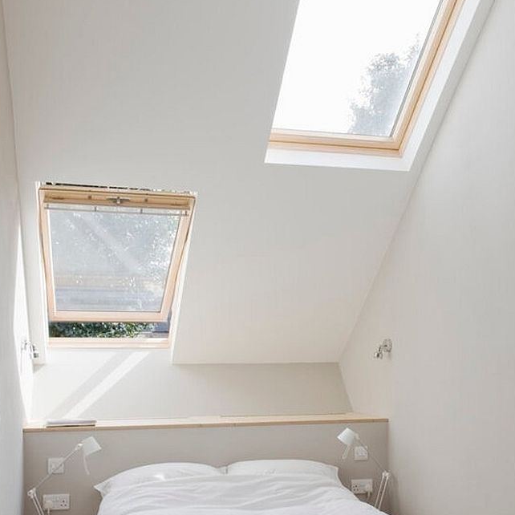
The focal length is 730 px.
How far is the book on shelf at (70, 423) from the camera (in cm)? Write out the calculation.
Opposite edges: (45, 424), (96, 422)
Actual span ≈ 28.0 cm
Span in pixels = √((96 - 45)² + (424 - 422)²) = 51 px
Depth = focal length × actual span / span in pixels = 730 × 28.0 / 51 = 400.8 cm
